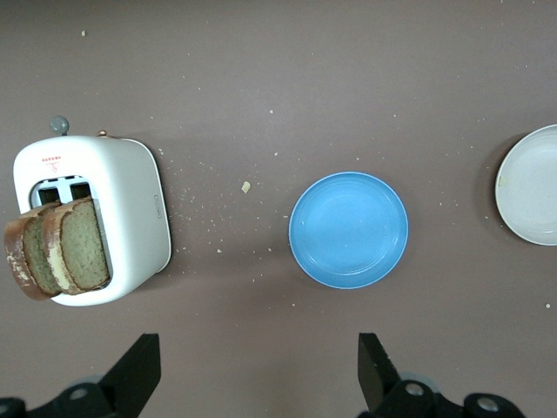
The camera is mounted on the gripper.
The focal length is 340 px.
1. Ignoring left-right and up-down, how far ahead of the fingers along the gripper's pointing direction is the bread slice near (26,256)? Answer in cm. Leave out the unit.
19.7
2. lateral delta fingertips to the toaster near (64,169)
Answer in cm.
left by 25.9
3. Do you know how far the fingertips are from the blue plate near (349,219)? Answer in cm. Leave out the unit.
43.4
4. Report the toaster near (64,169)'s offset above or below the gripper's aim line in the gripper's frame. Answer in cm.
up by 9.3
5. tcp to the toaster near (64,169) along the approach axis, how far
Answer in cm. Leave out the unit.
26.0
